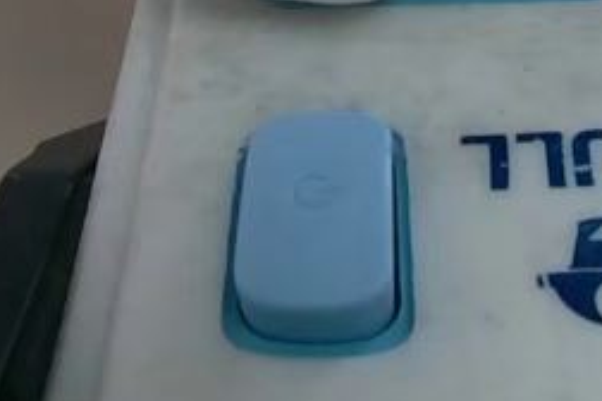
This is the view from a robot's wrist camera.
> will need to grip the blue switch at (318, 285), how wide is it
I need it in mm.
12mm
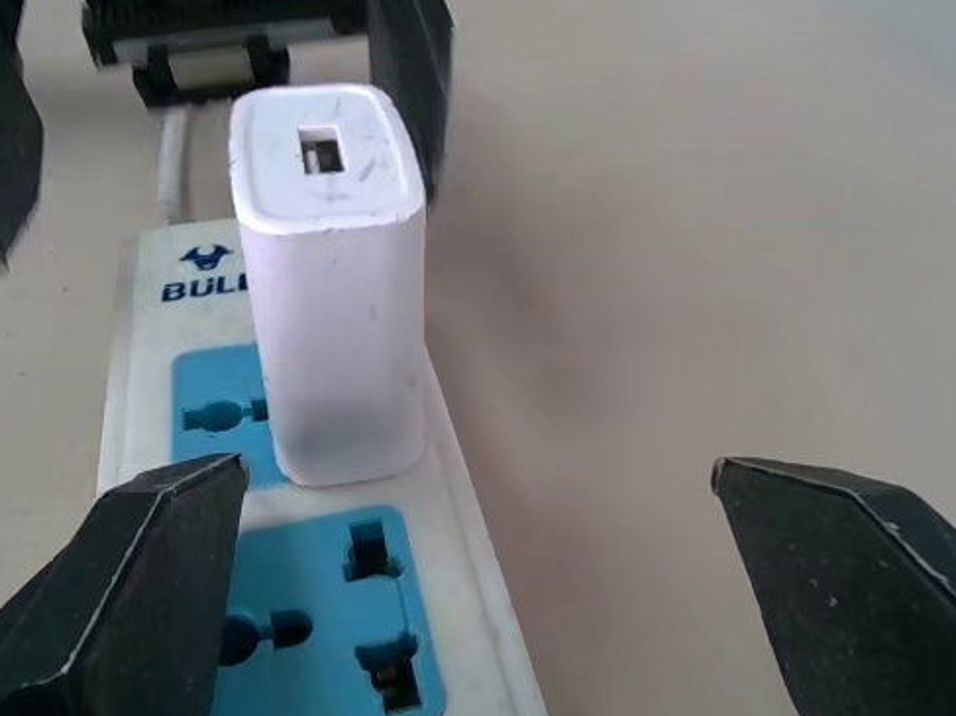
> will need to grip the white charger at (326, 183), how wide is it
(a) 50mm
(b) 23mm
(b) 23mm
